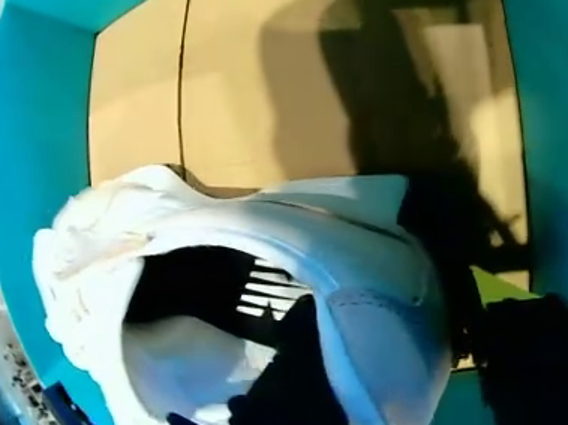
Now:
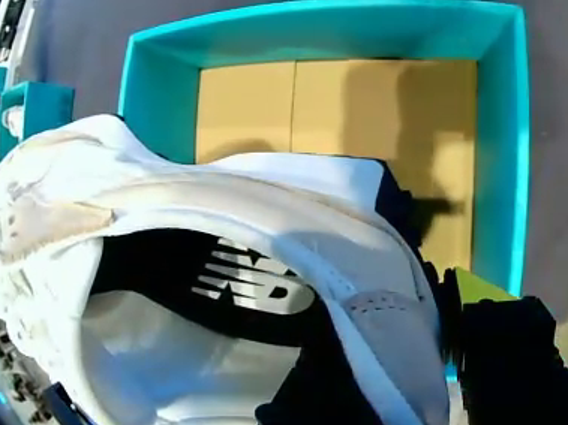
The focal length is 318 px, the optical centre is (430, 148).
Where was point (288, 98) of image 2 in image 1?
[180, 35]
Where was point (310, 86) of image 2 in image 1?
[209, 7]
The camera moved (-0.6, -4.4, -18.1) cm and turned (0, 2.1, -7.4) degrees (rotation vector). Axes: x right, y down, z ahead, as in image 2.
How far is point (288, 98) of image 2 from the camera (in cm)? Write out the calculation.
Same point in image 1: (180, 35)
Lens distortion: too large to triangulate
Estimated depth ~ 33.5 cm
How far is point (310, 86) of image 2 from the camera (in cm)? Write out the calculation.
Same point in image 1: (209, 7)
Lens distortion: too large to triangulate
Estimated depth ~ 33.7 cm
